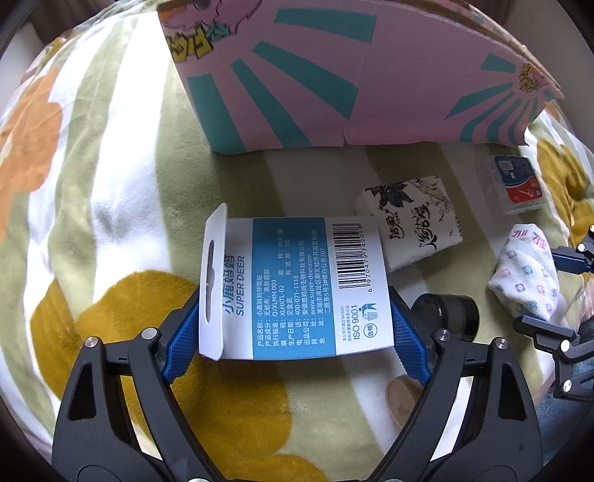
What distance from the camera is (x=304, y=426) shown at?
0.098m

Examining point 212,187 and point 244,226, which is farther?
point 212,187

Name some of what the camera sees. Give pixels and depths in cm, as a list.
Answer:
- carton (297, 286): 9.3 cm
- blanket (111, 185): 12.9 cm

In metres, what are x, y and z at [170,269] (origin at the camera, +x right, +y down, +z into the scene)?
(-0.076, 0.023, 0.120)

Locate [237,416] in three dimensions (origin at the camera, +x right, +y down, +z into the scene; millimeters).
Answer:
(-35, 106, 95)

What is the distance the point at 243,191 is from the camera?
143mm

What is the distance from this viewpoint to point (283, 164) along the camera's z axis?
0.152 metres

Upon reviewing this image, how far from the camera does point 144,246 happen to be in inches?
4.76

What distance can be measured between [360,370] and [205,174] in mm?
159

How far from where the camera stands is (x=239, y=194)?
14.2 centimetres

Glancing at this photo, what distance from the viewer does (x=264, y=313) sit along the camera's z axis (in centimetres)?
8.7

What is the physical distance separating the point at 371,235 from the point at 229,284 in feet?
0.225

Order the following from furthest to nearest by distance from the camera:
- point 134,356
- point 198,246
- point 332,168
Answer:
point 332,168
point 198,246
point 134,356

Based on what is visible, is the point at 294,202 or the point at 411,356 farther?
the point at 294,202

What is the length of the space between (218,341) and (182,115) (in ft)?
0.574

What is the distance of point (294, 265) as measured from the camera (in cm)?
9.6

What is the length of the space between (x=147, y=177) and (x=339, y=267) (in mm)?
140

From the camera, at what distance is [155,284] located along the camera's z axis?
11.7cm
